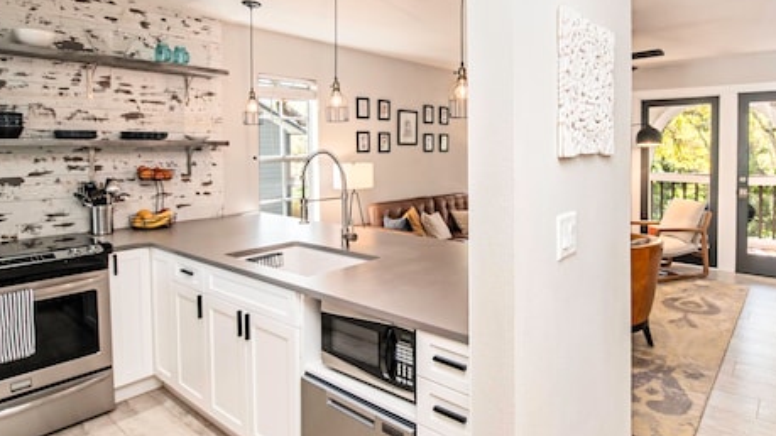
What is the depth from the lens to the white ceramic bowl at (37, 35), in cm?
299.9
